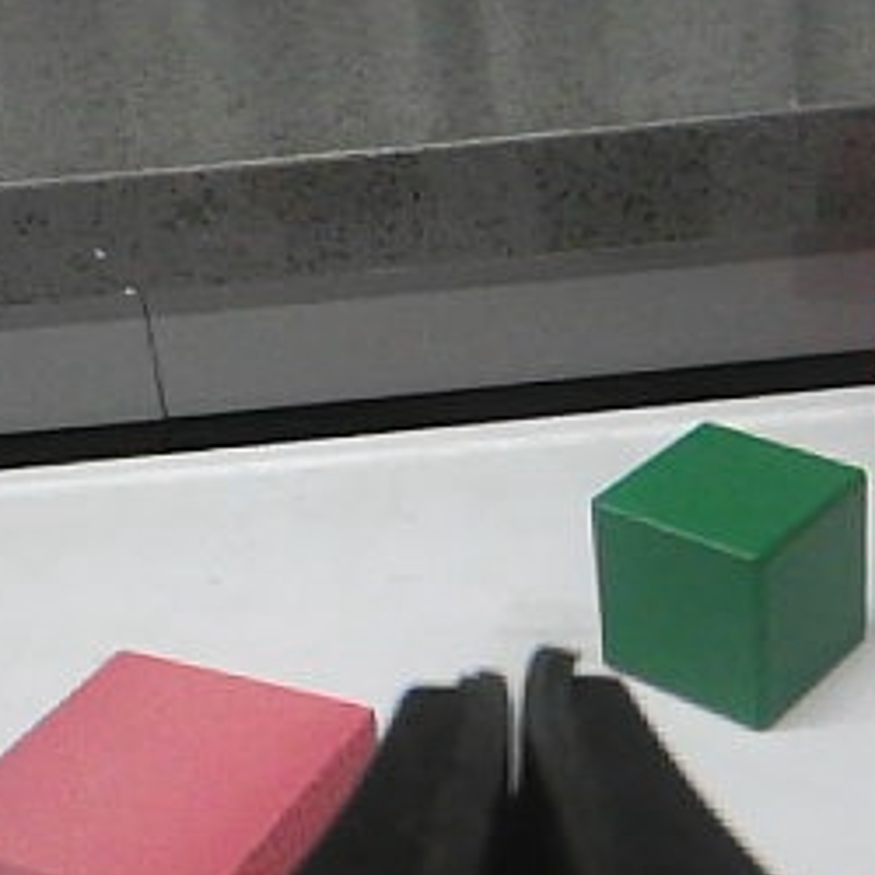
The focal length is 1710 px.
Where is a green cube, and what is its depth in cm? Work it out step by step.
Location: (729, 540)
Edges: (729, 428), (729, 715)
Size in the image = 715 - 428 = 287 px
Physical size ~ 7.1 cm
Distance from the camera = focal length * physical size / size in the image = 1710 * 7.1 / 287 = 42.3 cm
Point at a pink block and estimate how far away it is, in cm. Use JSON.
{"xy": [124, 841], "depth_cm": 30.2}
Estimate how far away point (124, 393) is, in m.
0.56
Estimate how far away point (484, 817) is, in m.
0.10
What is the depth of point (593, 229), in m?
0.53
